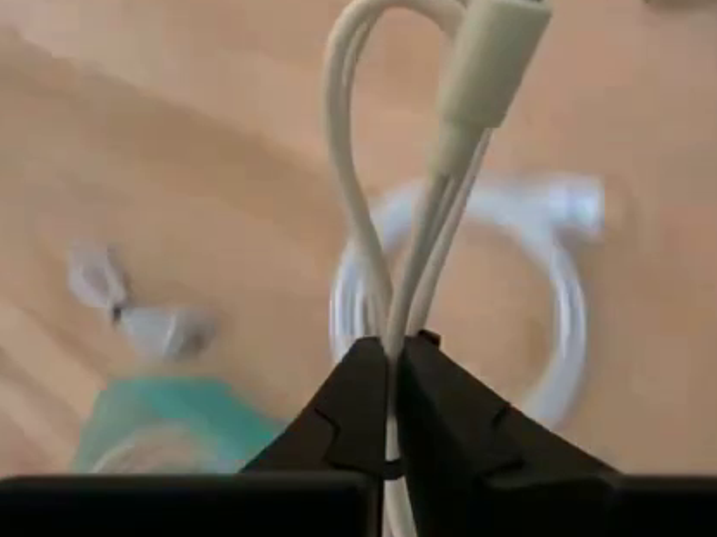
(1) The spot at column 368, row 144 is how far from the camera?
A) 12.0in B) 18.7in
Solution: A
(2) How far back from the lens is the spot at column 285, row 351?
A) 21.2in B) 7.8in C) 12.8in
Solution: C
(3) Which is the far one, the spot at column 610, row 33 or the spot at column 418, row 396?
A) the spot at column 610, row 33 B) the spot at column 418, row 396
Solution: A
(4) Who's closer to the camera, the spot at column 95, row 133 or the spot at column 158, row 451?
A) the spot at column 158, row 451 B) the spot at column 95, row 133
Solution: A
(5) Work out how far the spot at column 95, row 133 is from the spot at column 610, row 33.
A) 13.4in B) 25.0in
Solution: A
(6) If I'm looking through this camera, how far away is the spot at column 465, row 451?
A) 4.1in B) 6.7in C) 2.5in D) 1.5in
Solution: C
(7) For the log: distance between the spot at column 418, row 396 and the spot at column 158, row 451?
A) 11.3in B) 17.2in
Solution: A
